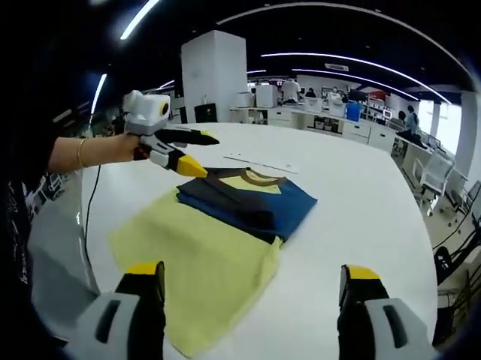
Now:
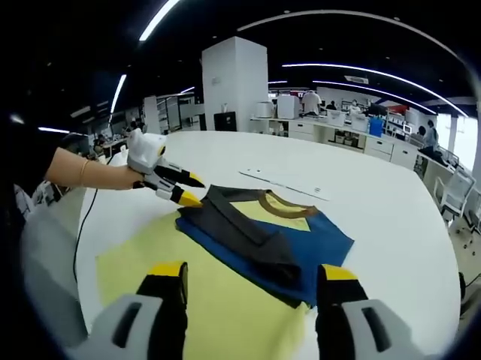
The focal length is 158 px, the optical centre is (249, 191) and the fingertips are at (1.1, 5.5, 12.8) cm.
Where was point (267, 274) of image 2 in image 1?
[249, 221]
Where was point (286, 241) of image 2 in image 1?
[262, 200]
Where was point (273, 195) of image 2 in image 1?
[252, 171]
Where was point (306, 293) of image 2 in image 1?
[278, 230]
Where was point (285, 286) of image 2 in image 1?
[262, 228]
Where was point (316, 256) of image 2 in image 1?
[285, 209]
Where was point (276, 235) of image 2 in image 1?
[254, 197]
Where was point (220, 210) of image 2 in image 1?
[211, 184]
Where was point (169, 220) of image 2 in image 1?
[170, 195]
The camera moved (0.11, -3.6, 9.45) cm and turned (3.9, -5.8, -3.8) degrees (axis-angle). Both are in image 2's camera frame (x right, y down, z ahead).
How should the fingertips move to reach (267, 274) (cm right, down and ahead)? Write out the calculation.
Match in image 1: (249, 221)
Lens distortion: too large to triangulate
Depth: about 19.6 cm
Right of the camera: about 2.6 cm
Down from the camera: about 11.5 cm
Offset = (right, down, depth) - fingertips = (2.6, 11.5, 19.6) - (1.1, 5.5, 12.8) = (1.5, 6.0, 6.8) cm
Would closing now pinch that exact spot? no
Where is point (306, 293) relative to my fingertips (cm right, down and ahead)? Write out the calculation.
Match in image 1: (278, 230)
Lens distortion: too large to triangulate
Depth: about 15.7 cm
Right of the camera: about 7.0 cm
Down from the camera: about 12.6 cm
Offset = (right, down, depth) - fingertips = (7.0, 12.6, 15.7) - (1.1, 5.5, 12.8) = (5.9, 7.1, 2.9) cm
Would closing now pinch that exact spot? no
